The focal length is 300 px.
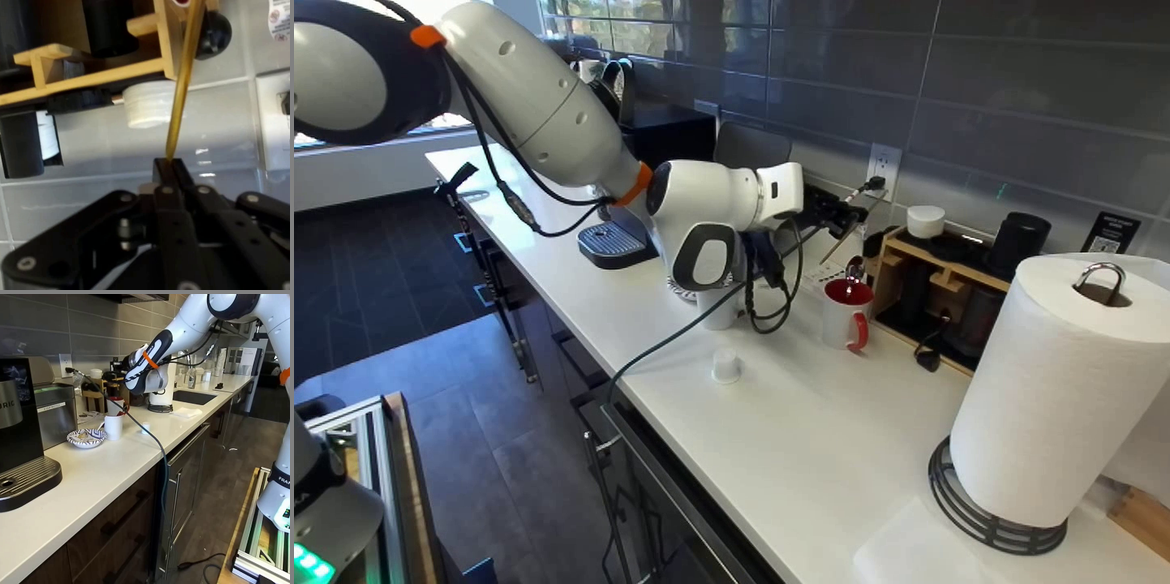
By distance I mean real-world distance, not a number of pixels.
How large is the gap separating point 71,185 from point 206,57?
0.26m

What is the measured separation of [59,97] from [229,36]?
0.18m

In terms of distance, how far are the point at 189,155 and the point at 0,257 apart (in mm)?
374

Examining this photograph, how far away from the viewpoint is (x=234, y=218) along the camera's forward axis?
103 mm

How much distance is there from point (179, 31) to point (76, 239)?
0.24 meters

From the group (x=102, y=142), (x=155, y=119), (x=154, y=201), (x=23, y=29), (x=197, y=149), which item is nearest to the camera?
(x=154, y=201)

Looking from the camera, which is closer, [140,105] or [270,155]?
[140,105]

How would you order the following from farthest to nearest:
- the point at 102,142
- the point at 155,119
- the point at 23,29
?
the point at 102,142
the point at 23,29
the point at 155,119

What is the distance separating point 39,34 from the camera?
339mm

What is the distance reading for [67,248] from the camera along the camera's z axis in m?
0.09

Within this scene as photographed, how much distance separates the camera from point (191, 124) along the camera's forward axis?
0.38 metres

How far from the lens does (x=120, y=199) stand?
4.63 inches

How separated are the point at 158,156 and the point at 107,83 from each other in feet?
0.51

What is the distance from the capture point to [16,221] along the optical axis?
1.554ft

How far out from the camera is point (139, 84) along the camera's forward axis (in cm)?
29.3

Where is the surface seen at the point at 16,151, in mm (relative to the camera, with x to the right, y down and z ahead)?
(-148, 8, 327)

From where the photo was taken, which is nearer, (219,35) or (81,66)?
(219,35)

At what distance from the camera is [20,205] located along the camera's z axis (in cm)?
46.7

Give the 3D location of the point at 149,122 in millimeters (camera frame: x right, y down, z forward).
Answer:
(4, -23, 304)

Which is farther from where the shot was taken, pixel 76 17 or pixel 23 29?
pixel 76 17

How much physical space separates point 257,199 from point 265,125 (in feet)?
0.84

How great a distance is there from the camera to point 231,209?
11.0 cm

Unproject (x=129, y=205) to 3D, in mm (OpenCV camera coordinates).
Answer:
(-6, 24, 116)
